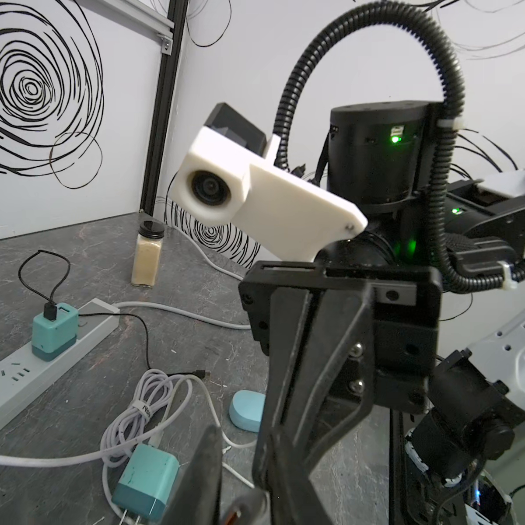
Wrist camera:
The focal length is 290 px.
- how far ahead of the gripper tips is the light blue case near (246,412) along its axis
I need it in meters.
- Around 0.179 meters forward.
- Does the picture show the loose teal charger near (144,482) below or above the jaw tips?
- The loose teal charger near (144,482) appears below the jaw tips in the picture.
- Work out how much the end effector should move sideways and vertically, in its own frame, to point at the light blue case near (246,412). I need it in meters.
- It's 0.004 meters to the right and 0.219 meters down in the gripper's frame.
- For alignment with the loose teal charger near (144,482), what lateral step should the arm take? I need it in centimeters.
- It comes to 8.6 centimeters to the left.
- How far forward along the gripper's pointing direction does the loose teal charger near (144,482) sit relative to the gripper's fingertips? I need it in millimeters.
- Approx. 85 millimeters.
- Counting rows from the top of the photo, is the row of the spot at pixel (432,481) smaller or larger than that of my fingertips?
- The row number is larger for the spot at pixel (432,481).
